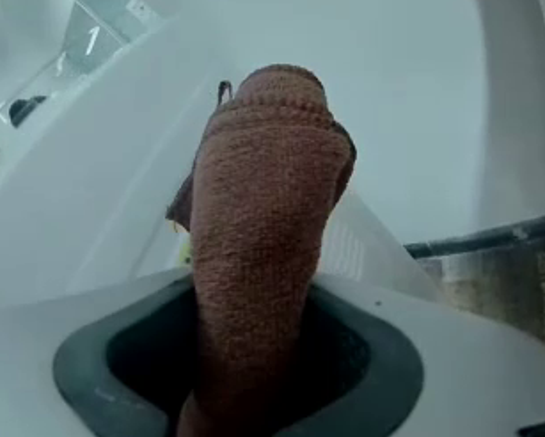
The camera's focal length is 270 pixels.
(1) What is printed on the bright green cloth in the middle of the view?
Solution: The cloth in the middle is brown, not bright green, and no print can be seen on it.
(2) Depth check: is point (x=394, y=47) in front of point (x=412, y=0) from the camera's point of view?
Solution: no
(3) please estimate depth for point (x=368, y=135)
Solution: 413 mm
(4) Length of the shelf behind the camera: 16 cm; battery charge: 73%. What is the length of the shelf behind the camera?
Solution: The shelf behind the camera is 16 cm long.
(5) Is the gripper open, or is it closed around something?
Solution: It looks closed around a folded brown cloth.
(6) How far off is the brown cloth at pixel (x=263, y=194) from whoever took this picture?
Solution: 76 mm
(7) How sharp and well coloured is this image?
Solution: The image is a bit soft and hazy, with a cool blue-green tint.
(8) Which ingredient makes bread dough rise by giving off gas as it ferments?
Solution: Yeast
